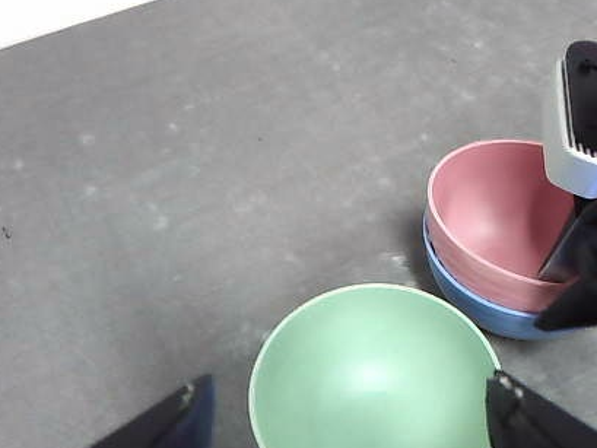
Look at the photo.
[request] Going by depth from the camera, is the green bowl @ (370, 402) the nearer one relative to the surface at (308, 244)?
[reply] Yes
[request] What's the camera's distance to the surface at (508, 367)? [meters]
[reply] 0.455
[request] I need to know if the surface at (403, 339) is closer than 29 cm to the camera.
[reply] No
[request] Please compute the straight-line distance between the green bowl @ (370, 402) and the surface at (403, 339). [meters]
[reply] 0.049
